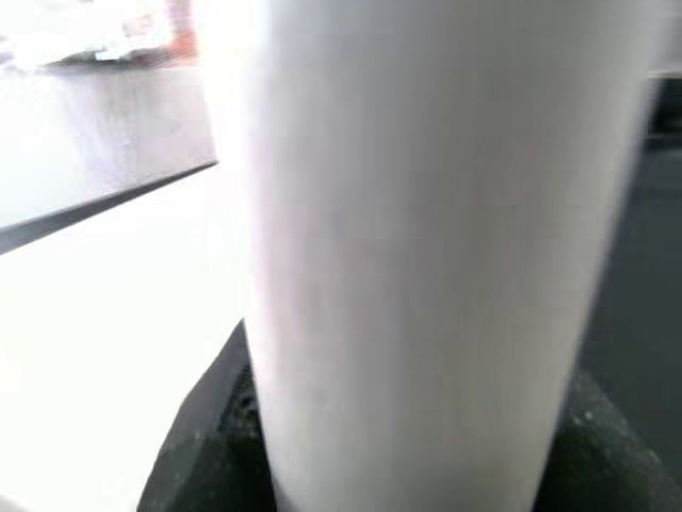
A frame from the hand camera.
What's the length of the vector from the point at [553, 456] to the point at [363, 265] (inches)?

My estimate is 1.6 in.

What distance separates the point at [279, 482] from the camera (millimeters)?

That's 61 mm.

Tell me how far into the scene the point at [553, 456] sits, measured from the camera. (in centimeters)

Its depth is about 6.1 cm.

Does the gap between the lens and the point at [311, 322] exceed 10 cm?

no

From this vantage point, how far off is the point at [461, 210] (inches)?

About 1.7 in from the camera.

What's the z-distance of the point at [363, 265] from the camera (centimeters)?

About 4.8 cm from the camera.

